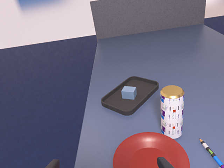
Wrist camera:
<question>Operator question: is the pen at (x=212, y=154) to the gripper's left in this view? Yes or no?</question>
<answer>no</answer>
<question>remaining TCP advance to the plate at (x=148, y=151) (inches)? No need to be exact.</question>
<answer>11 in</answer>
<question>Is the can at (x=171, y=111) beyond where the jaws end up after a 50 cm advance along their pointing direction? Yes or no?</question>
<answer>no</answer>
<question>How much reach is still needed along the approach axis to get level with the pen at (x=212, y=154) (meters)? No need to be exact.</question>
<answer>0.25 m</answer>
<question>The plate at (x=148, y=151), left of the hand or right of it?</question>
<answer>right</answer>
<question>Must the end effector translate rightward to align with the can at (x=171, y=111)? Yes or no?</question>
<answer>yes</answer>
